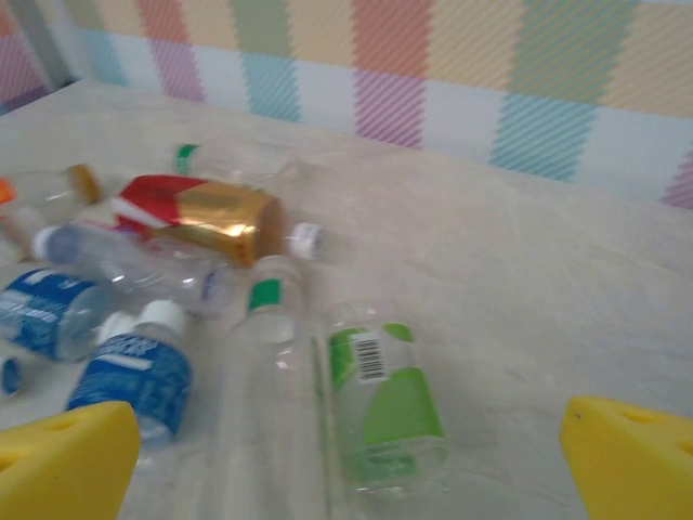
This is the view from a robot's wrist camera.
range to the point at (41, 48) = 739 mm
depth at the point at (230, 335) = 334 mm
distance from camera to the point at (298, 282) = 328 mm
farther-by the point at (105, 144) vs the point at (690, 353) = 267 mm
real distance the point at (298, 282) to the point at (41, 48) = 750 mm
distance from the point at (88, 148) to the point at (230, 335) = 394 mm
the point at (88, 148) depth (from camera) = 560 mm
the point at (326, 198) depth estimate = 453 mm
